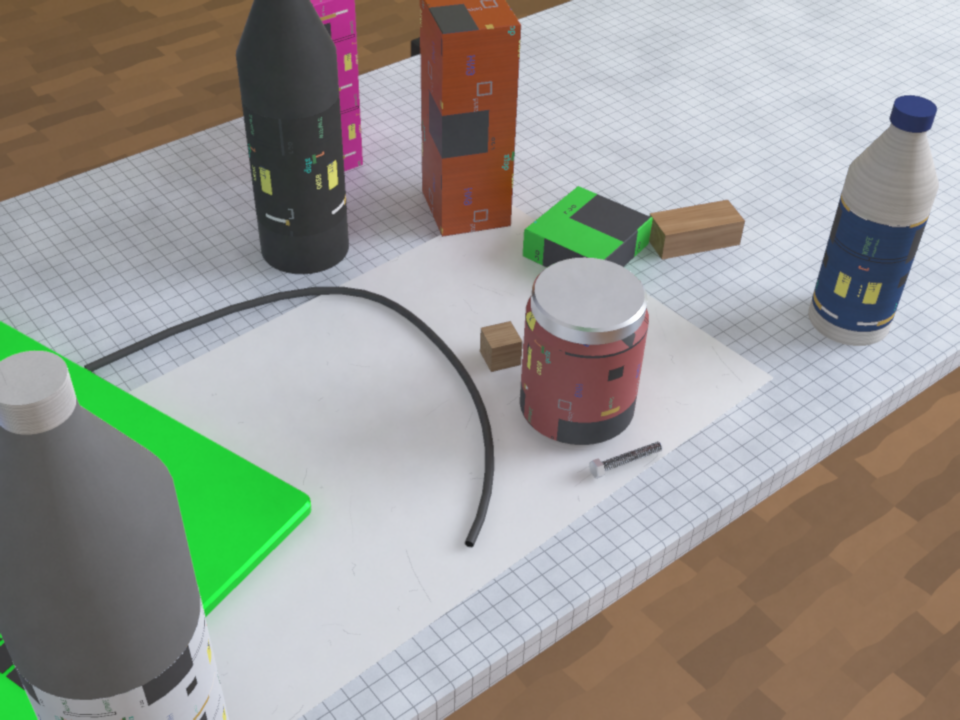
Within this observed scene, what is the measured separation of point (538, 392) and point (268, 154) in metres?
0.288

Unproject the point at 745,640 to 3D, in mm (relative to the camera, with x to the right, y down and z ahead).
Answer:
(388, 410, 1717)

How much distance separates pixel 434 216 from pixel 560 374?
0.296m

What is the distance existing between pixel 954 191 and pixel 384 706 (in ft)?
2.439

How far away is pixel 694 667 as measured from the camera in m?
1.682

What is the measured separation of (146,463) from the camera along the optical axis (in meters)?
0.499

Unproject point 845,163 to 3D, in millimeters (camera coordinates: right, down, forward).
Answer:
(353, -190, 1136)

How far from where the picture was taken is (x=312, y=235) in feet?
3.172

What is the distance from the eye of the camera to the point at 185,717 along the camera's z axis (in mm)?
566

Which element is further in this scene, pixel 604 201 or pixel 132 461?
pixel 604 201

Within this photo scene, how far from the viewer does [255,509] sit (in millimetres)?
787

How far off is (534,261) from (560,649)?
0.856 meters

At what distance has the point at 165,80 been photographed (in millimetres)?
2850

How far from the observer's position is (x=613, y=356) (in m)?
0.791

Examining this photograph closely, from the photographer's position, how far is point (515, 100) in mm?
960

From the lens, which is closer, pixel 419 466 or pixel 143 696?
pixel 143 696

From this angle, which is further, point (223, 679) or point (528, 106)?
point (528, 106)
